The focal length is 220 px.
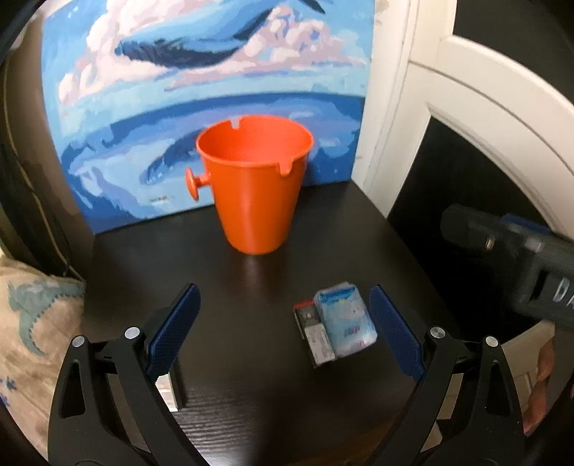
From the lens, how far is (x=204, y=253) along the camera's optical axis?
0.921 feet

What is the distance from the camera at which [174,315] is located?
3.11 inches

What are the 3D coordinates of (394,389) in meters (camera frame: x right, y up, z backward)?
(0.119, -0.175, -0.174)

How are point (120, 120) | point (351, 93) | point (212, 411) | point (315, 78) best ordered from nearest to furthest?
1. point (212, 411)
2. point (120, 120)
3. point (315, 78)
4. point (351, 93)

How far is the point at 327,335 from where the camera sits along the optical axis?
20.8cm

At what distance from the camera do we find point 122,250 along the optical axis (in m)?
0.268

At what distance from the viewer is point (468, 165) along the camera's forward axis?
0.245 m

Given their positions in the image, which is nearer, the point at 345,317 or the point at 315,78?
the point at 345,317

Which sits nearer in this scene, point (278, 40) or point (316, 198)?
point (278, 40)

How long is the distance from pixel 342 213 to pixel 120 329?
1.197ft

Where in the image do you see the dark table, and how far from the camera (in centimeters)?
(251, 394), 17.2 centimeters

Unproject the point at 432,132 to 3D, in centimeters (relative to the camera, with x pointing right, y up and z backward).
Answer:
(25.4, 17.0, -29.4)

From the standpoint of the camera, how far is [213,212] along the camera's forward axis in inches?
13.06

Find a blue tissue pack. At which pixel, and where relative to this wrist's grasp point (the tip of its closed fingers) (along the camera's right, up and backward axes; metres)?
(346,319), offset (0.066, -0.062, -0.088)

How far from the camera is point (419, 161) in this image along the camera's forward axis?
34.4 centimetres

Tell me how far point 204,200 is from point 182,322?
0.891ft

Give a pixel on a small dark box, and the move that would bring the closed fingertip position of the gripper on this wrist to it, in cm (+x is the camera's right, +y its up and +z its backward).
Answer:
[314,333], offset (2.9, -6.9, -7.1)

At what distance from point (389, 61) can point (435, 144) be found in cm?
17.7

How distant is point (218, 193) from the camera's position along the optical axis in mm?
214

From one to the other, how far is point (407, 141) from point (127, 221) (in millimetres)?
521
